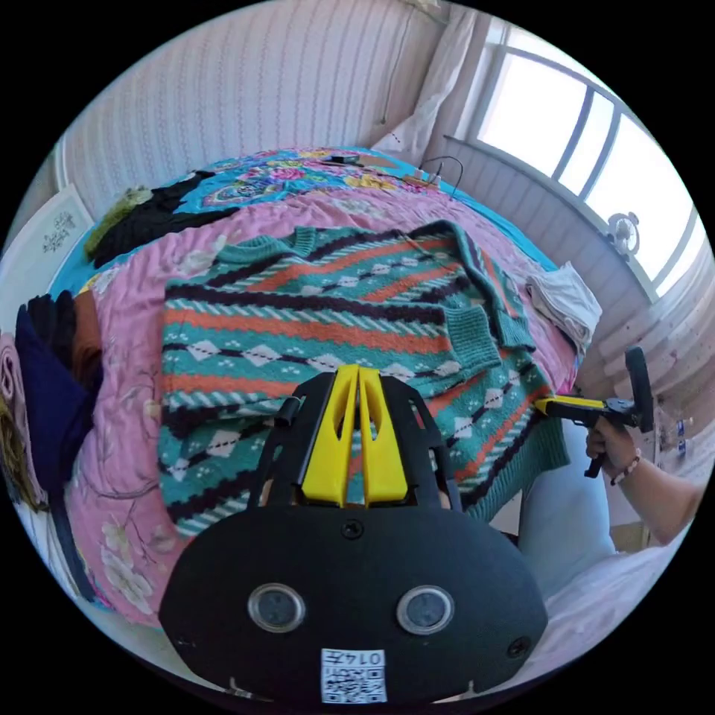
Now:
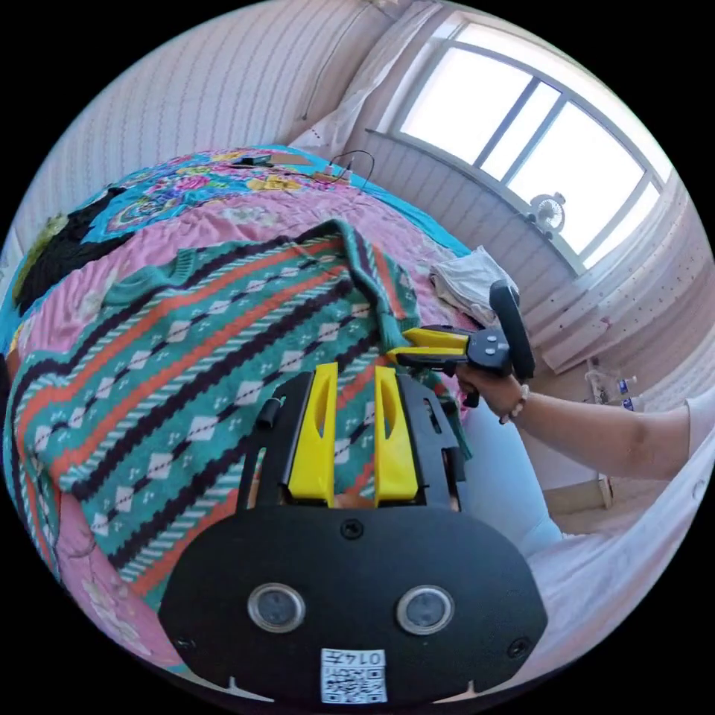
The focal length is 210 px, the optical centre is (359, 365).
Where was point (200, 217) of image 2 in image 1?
[309, 203]
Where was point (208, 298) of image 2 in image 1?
[336, 272]
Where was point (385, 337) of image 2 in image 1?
[502, 331]
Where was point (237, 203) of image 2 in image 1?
[342, 196]
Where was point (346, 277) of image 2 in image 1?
[463, 273]
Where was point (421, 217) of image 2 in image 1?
[510, 227]
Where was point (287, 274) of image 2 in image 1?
[407, 263]
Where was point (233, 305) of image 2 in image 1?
[362, 282]
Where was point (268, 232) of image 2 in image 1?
[380, 224]
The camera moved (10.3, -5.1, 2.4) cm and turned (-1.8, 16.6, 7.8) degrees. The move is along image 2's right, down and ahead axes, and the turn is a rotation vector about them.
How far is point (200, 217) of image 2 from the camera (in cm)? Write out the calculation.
Match in image 1: (309, 203)
Lens distortion: too large to triangulate
Estimated depth ≈ 42.0 cm
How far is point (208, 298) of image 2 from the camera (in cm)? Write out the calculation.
Match in image 1: (336, 272)
Lens distortion: too large to triangulate
Estimated depth ≈ 31.5 cm
